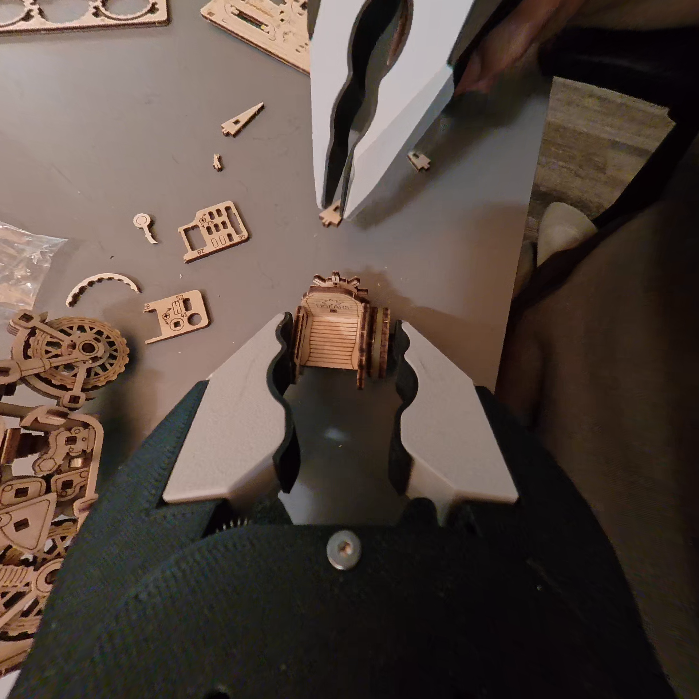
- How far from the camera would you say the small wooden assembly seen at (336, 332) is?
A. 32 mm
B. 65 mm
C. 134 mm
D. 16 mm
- C
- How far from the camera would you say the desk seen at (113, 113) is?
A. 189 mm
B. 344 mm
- A
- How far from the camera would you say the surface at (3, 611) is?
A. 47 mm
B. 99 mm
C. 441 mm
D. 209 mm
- B
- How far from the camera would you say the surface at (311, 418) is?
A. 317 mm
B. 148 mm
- B
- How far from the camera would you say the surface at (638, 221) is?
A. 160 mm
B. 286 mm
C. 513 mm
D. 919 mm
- A
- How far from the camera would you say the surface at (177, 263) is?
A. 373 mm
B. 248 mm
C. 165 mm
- C
